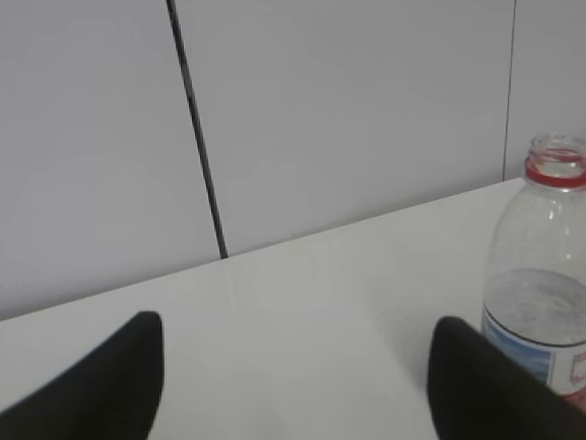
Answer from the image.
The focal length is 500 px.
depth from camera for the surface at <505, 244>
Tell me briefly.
Looks like 11.1 inches.

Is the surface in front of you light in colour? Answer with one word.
Yes

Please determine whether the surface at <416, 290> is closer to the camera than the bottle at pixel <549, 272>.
no

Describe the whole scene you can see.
A clear plastic bottle with a red ring around its neck and no cap stands at the right of a plain white surface, partly cut off by the edge of the view. Behind the surface are light grey panels with a dark vertical gap between them. Two dark, blurry gripper fingers show at the bottom.

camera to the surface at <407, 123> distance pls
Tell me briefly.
About 23.7 inches from the camera.

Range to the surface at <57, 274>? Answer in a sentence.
I'd say 21.2 inches.

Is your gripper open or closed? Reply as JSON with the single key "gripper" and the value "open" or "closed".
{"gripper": "open"}

